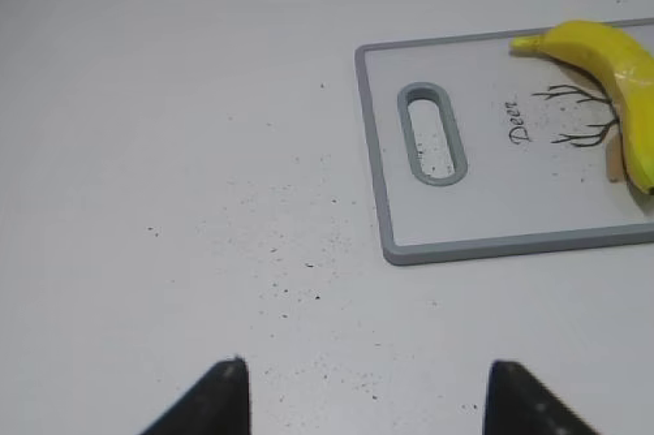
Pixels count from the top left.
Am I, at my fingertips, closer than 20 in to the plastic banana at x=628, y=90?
yep
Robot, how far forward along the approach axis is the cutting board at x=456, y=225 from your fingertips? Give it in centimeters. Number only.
29.6
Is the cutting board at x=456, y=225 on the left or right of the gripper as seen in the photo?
right
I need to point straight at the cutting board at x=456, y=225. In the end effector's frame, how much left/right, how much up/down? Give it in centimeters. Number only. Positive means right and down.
(6.2, 6.7)
